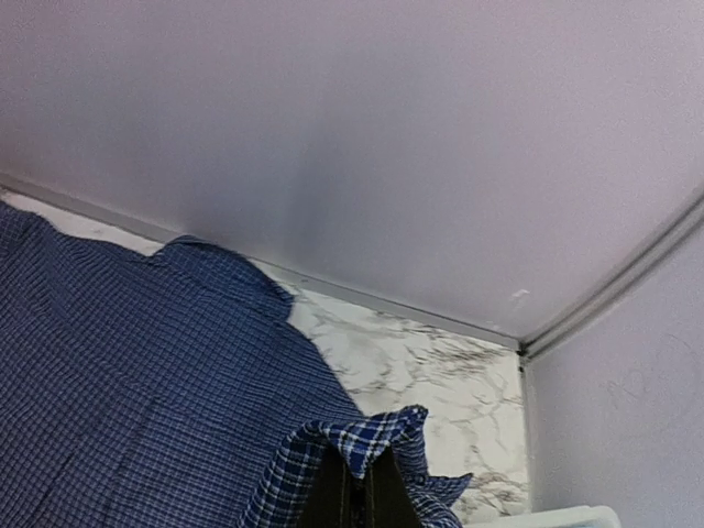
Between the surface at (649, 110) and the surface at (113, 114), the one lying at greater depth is the surface at (113, 114).
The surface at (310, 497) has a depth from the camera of 2.5 in.
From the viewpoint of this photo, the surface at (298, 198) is 16.0 in away.
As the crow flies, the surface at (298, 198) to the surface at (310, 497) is 14.4 in.
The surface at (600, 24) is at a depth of 8.7 in.
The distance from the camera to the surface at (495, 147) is 13.0 in.
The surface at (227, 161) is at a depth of 14.9 in.
